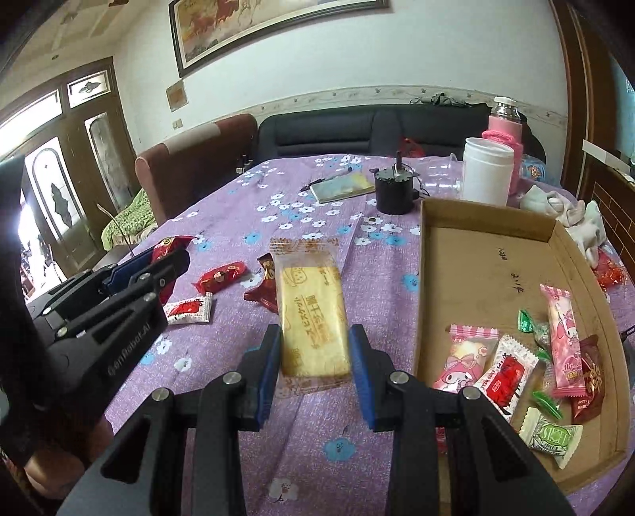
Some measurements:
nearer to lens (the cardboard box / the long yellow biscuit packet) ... the long yellow biscuit packet
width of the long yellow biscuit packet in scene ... 1.3 in
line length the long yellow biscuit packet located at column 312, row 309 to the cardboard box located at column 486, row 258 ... 8.4 in
